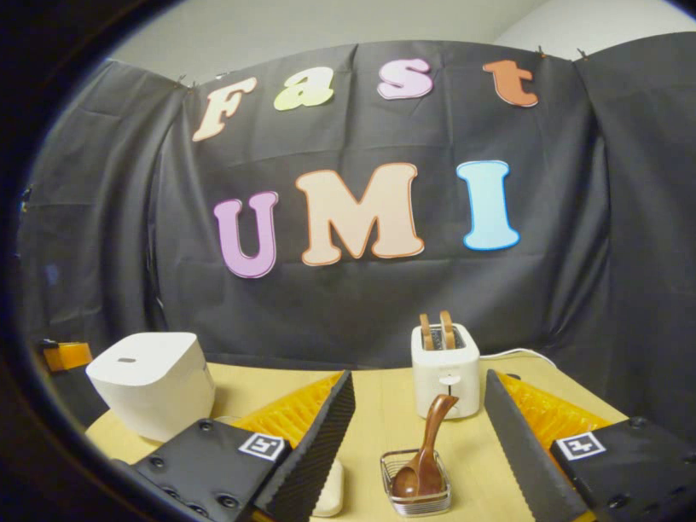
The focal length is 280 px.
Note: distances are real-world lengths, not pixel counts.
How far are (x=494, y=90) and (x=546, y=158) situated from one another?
0.370m

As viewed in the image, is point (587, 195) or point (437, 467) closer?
point (437, 467)

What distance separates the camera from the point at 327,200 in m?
0.828

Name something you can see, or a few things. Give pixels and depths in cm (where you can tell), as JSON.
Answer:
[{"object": "white toaster", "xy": [444, 370], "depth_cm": 41.0}, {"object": "cooker", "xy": [153, 383]}, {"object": "wire chopstick holder", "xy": [415, 486]}]

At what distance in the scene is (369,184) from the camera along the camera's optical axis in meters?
0.812

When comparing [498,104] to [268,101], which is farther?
[268,101]

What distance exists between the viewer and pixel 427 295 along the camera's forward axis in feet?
2.548

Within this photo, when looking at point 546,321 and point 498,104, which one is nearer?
point 546,321

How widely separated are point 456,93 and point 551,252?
728 millimetres

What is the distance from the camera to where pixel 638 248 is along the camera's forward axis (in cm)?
46.2

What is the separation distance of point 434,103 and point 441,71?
21.4 centimetres

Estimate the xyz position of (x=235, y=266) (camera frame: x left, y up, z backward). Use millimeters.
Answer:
(394, -19, -894)

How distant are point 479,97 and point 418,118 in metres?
0.266

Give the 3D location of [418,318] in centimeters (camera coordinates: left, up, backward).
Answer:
(-20.6, -19.7, -78.2)

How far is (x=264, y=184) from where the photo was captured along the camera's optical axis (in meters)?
0.872

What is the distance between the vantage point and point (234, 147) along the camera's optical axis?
0.906m

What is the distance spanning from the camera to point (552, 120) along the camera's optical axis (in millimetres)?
672

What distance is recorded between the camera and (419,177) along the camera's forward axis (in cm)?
78.5
